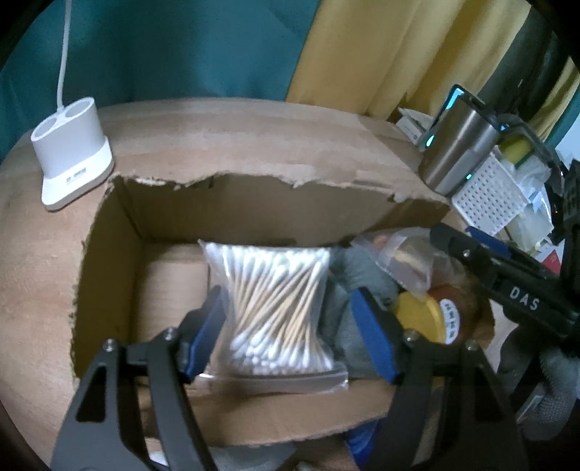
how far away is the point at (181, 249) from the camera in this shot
Somewhere near 15.1 cm.
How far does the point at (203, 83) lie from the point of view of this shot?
Estimated at 28.4 cm.
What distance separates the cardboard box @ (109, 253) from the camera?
It's 10.1 cm away.
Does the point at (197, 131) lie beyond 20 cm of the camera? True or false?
True
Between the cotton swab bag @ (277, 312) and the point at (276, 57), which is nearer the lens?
It's the cotton swab bag @ (277, 312).
